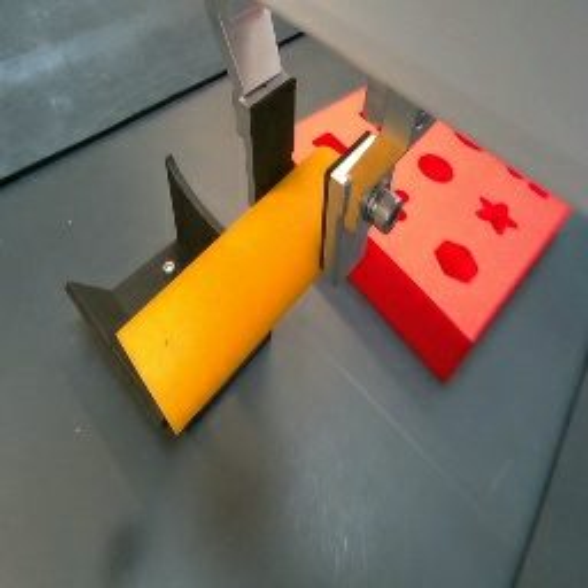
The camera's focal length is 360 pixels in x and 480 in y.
How much more distant from the viewpoint is pixel (297, 115) than pixel (373, 366)? Report lengths in cm. -> about 17.4cm
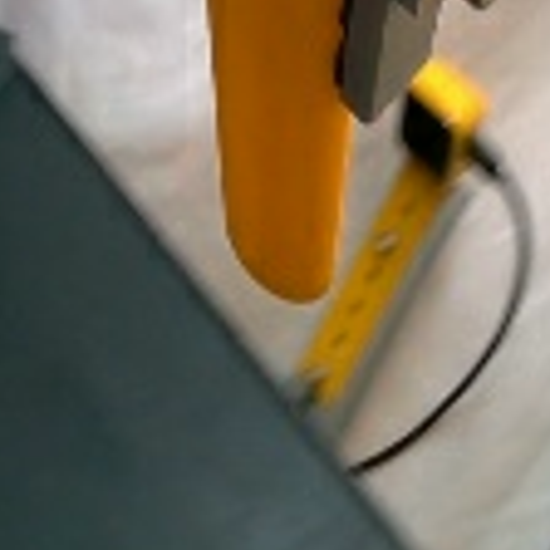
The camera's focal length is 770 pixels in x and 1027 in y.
How much more distant from the viewpoint is pixel (154, 31) than pixel (257, 228)? Report lengths in cm. -> about 46.3cm
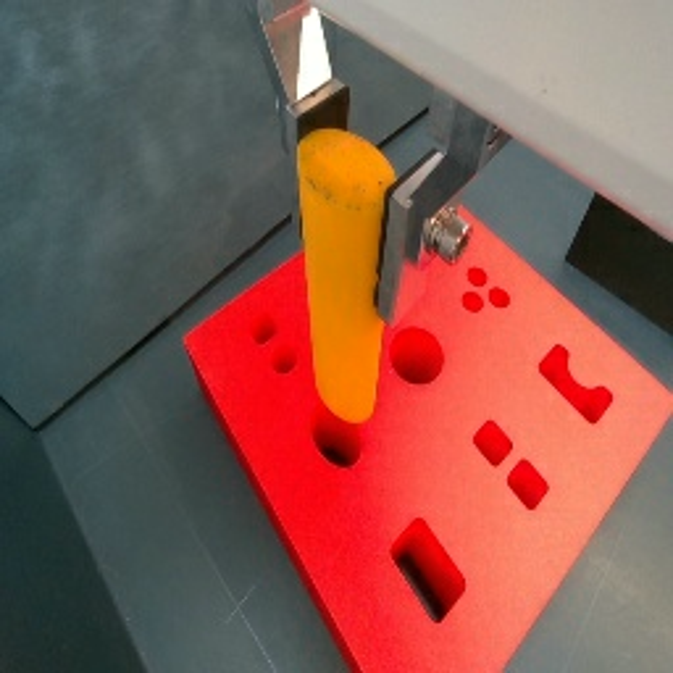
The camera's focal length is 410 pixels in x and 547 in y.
How much more distant from the viewpoint is pixel (227, 198) than pixel (272, 277)? Report lengths in cm. -> about 6.4cm
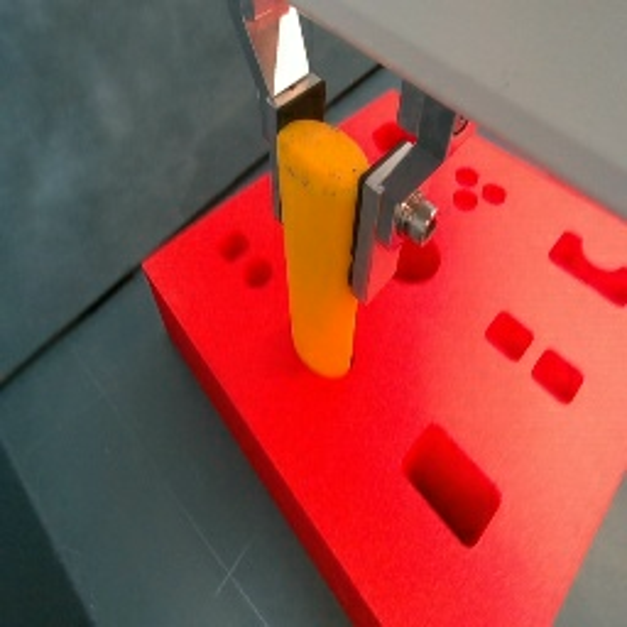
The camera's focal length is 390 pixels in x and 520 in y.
How much more distant from the viewpoint is pixel (40, 118) than pixel (309, 189)? Report lengths in cm. -> about 14.9cm
